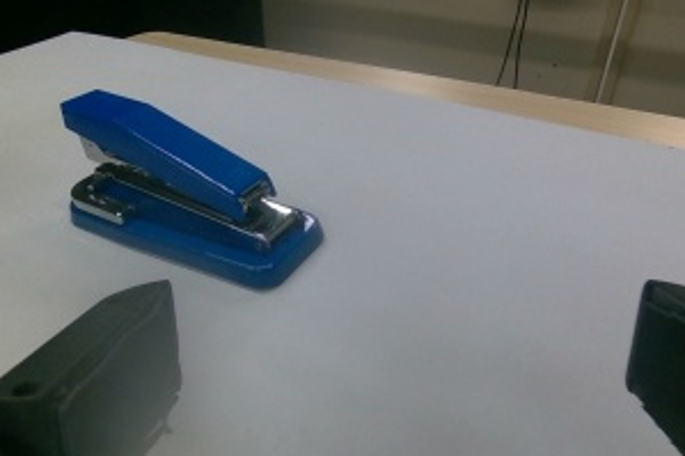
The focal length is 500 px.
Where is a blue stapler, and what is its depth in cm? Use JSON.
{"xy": [172, 198], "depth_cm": 23.2}
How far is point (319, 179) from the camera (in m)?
0.28
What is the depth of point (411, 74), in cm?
47.1
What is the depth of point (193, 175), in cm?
21.3
